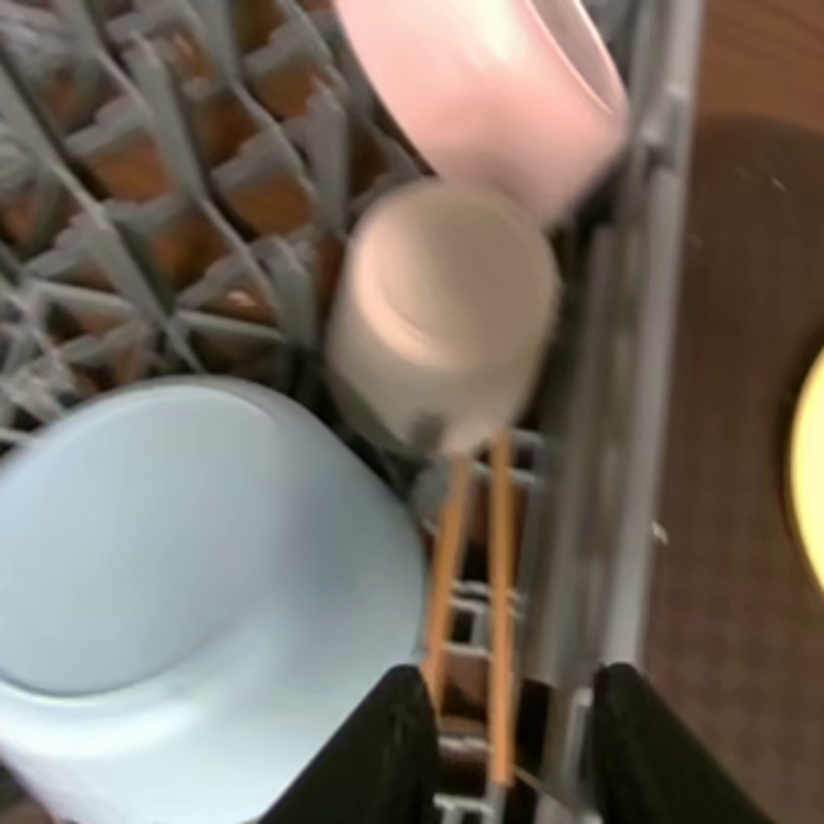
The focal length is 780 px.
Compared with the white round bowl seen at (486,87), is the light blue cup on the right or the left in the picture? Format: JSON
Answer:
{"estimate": "left"}
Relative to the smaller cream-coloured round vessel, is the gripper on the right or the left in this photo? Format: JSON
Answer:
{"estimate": "right"}
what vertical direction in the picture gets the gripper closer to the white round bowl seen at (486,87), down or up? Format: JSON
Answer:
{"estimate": "up"}
